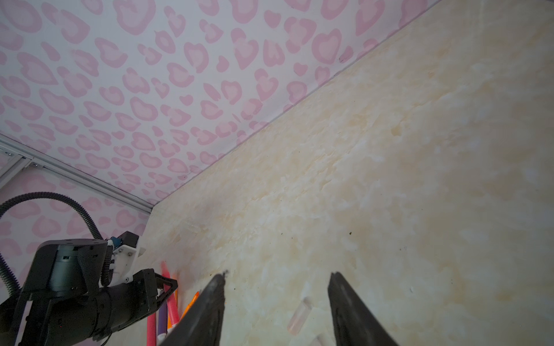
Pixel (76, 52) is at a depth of 18.1 inches.
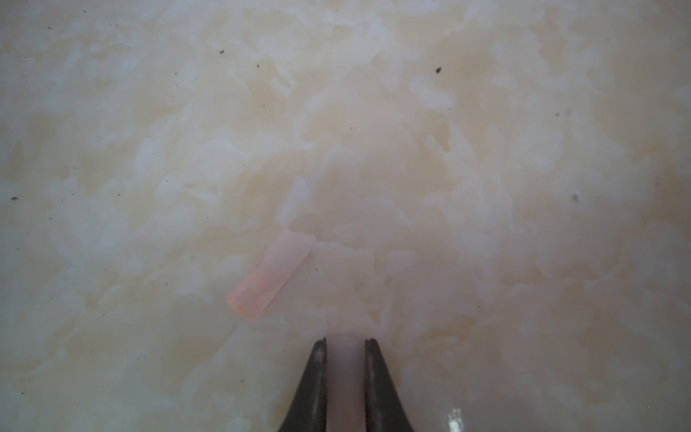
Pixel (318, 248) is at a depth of 4.3 inches.
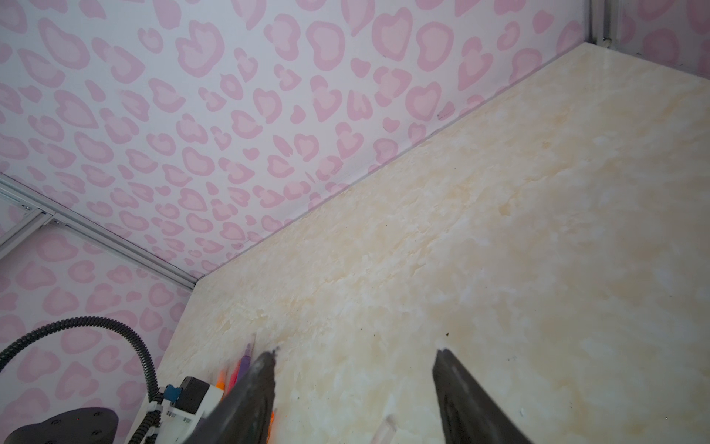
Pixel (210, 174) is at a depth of 24.1 inches.
